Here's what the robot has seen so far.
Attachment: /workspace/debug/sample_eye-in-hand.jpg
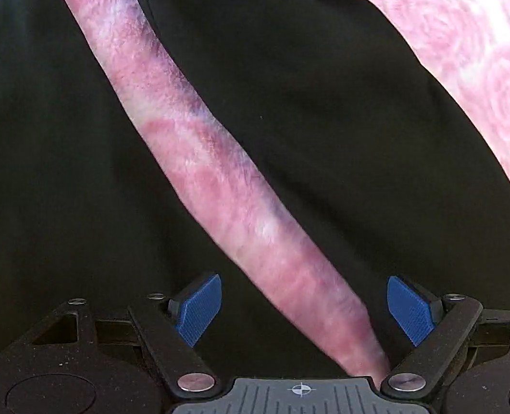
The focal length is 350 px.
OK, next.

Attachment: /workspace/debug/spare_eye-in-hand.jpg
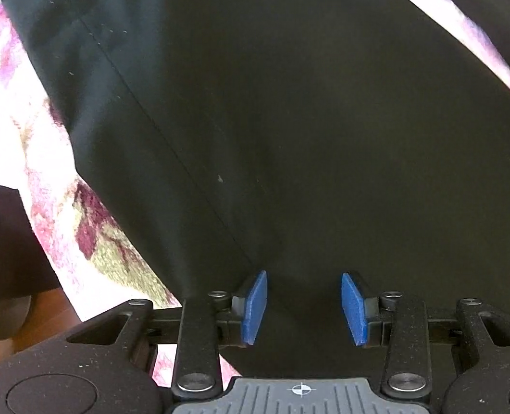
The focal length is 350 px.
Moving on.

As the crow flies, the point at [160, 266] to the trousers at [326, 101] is eleven centimetres.
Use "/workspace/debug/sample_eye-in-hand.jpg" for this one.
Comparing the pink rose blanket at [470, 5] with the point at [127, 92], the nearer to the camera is the point at [127, 92].
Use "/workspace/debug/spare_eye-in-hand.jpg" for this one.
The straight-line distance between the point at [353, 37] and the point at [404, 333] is fifteen centimetres.
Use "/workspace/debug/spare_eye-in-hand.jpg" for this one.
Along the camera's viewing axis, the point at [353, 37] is seventeen centimetres out.
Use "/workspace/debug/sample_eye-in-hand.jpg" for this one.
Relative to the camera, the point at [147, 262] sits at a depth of nineteen centimetres.
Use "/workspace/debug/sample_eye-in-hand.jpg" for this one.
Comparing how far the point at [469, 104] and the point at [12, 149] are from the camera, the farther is the point at [469, 104].
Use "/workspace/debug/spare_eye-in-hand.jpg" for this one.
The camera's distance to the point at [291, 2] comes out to seventeen centimetres.
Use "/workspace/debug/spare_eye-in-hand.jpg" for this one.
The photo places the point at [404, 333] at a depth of seven centimetres.
